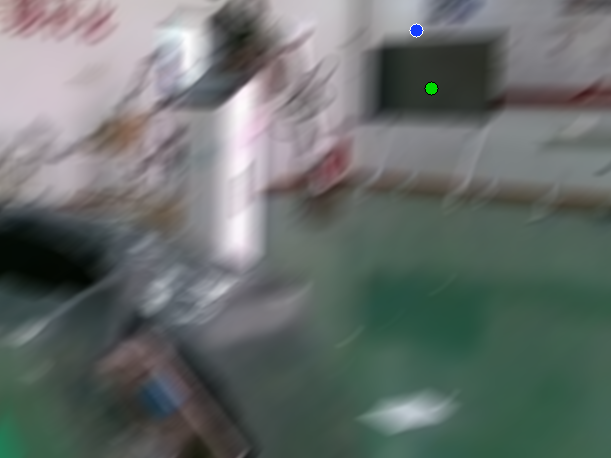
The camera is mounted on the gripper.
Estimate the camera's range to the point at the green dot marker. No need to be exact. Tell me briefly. Maybe 24 feet.
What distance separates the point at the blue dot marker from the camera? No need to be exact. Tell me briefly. Somewhere near 26 feet.
